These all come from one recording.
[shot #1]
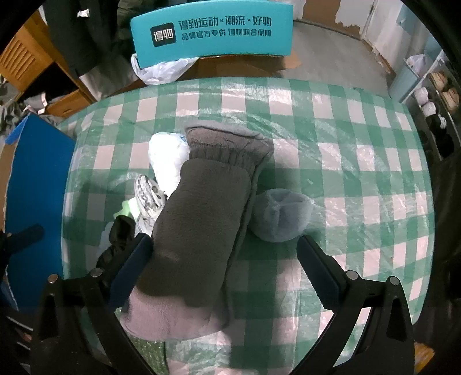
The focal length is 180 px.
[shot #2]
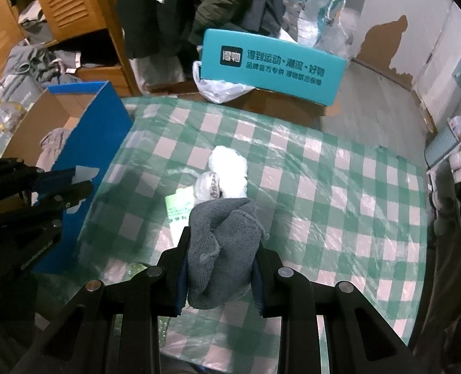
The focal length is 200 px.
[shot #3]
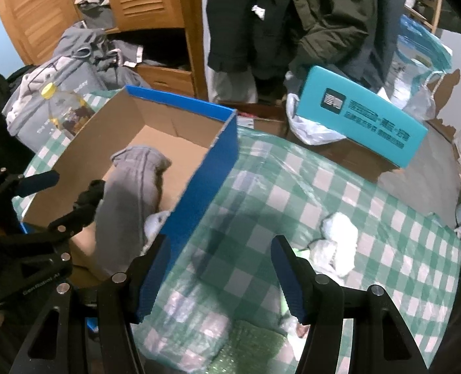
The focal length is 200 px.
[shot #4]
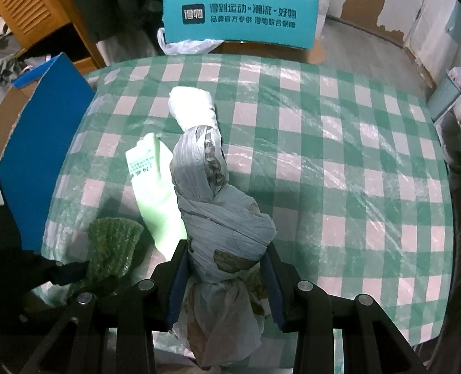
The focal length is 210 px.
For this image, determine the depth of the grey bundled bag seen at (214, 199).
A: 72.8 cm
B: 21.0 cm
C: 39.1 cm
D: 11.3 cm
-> D
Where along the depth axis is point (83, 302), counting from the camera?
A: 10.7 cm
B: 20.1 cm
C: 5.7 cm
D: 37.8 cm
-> C
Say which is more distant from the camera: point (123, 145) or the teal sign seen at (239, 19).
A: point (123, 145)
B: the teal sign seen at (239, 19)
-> B
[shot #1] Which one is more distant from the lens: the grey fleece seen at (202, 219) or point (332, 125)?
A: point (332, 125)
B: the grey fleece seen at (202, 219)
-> A
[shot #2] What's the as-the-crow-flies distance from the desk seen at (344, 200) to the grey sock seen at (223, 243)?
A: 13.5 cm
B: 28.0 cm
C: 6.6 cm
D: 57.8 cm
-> B
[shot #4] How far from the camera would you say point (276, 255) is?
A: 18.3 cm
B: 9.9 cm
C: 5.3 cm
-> B
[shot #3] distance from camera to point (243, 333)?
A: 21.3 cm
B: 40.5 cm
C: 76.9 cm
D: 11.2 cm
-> A
